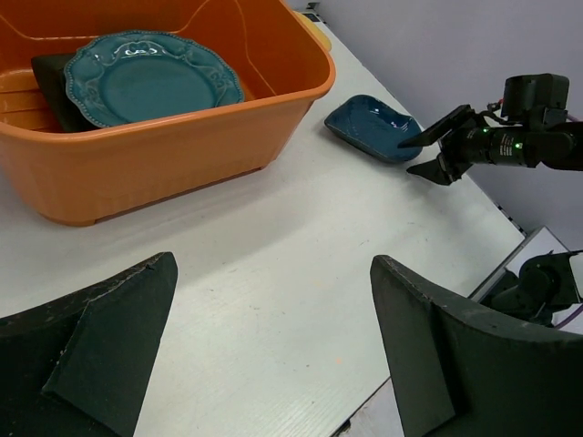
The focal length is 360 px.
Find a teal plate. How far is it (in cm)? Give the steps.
Pixel: (132, 76)
Endpoints: (65, 88), (222, 60)
Span in pixels = √((222 - 65)² + (88 - 60)²) = 159 px
Real span ≈ 19.8 cm
Distance from the camera = focal length × real span / span in pixels = 360 × 19.8 / 159 = 44.8 cm
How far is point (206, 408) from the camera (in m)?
0.348
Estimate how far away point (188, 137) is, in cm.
34.1
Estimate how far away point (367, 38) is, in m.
0.841
